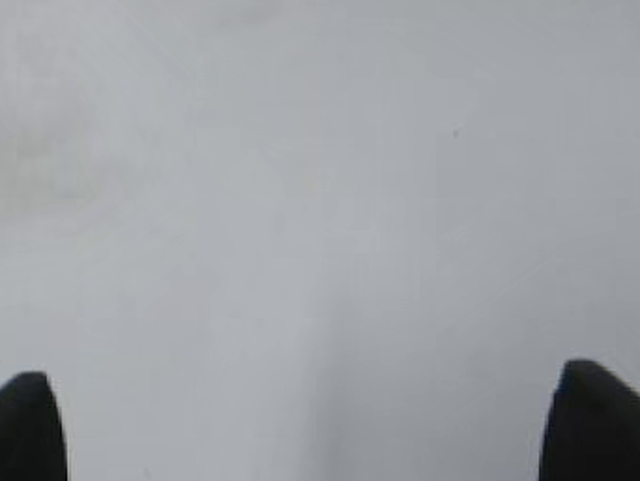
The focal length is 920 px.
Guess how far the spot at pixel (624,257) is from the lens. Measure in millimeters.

Approximately 266 mm

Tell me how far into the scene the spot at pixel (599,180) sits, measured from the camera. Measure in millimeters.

Approximately 266 mm

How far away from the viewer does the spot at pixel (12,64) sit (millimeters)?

Approximately 266 mm

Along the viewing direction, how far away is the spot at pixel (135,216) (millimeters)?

Approximately 267 mm

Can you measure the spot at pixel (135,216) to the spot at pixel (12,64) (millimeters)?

Approximately 56 mm

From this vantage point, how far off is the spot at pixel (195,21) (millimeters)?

Approximately 265 mm

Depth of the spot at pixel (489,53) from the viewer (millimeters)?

Approximately 265 mm

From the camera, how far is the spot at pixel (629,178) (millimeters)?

Approximately 266 mm

